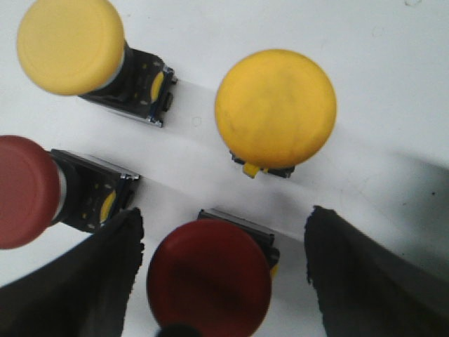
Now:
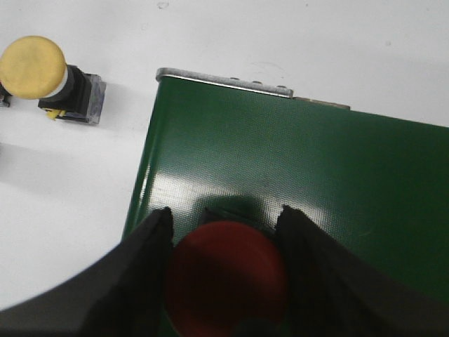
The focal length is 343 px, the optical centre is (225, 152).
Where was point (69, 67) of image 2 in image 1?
hidden
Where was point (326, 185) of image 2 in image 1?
out of view
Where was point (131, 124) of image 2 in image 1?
[340, 184]
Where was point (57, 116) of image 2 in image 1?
[253, 168]
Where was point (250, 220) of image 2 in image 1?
out of view
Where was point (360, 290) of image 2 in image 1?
on the gripper
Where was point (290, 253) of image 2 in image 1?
on the gripper
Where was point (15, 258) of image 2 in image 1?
out of view
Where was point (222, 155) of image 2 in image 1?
out of view
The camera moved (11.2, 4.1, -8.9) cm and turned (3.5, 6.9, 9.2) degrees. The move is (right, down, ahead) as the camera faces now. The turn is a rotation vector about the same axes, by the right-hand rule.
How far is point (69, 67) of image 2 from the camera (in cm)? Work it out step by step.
In image 1: hidden, so can't triangulate
Estimated depth ~ 22.3 cm
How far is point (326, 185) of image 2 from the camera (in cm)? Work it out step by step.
In image 1: out of view, so can't triangulate
Estimated depth ~ 18.8 cm
